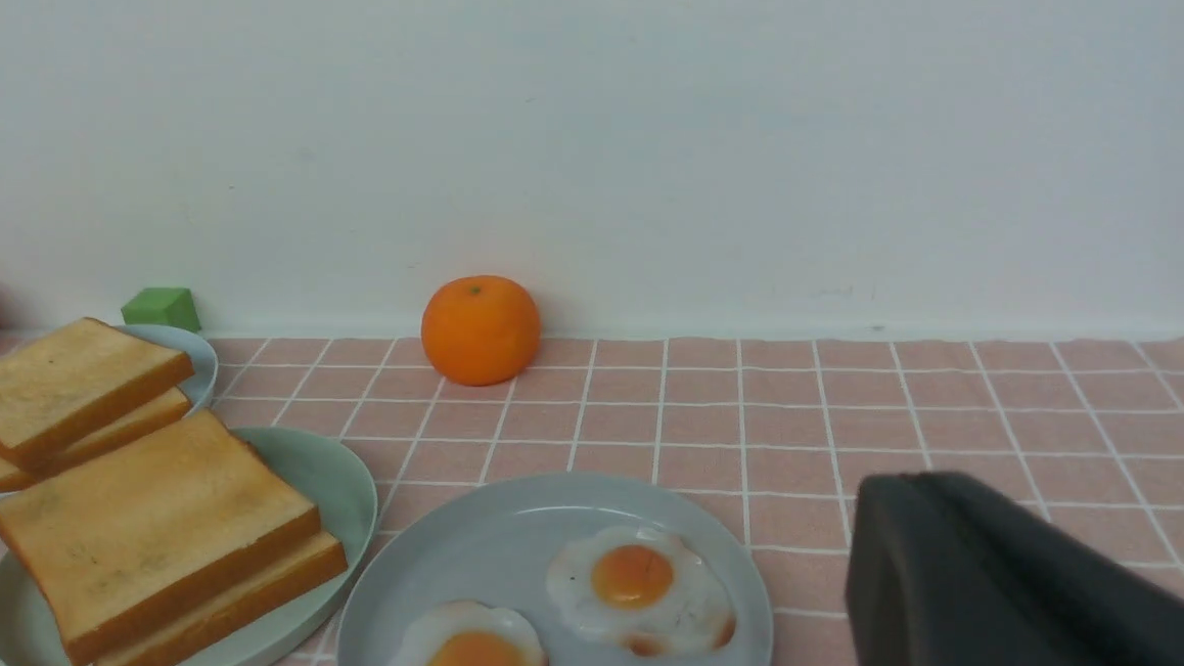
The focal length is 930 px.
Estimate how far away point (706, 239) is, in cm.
59.7
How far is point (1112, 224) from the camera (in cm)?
55.2
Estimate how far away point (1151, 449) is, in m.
0.491
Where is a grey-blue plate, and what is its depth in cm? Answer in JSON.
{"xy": [472, 553], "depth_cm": 46.0}
